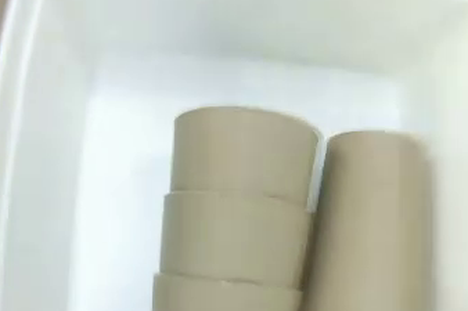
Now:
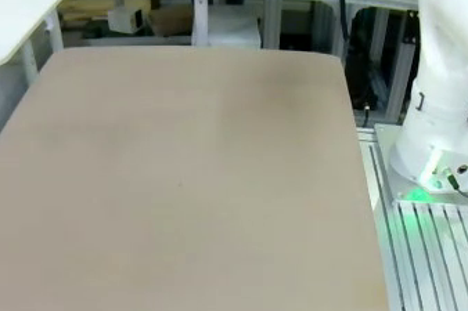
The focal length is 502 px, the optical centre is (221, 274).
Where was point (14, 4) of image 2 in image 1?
out of view
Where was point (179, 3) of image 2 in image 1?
out of view
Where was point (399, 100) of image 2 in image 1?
out of view
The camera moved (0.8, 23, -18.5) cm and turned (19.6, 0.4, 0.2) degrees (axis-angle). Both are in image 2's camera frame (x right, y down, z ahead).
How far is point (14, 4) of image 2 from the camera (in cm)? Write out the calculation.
In image 1: out of view, so can't triangulate
Depth by eye ≈ 120.8 cm
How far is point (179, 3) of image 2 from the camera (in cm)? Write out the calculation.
In image 1: out of view, so can't triangulate
Depth by eye ≈ 231.4 cm
